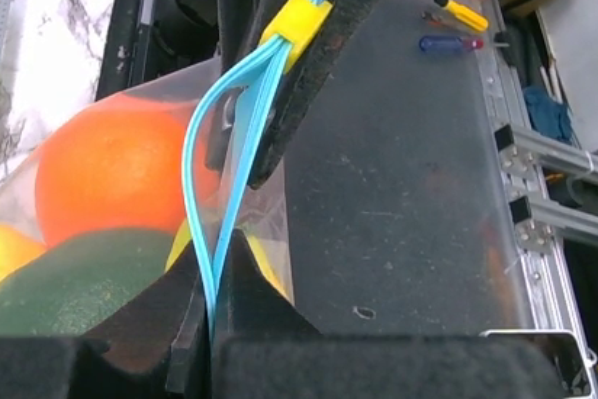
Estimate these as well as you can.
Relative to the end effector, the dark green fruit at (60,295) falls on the left.
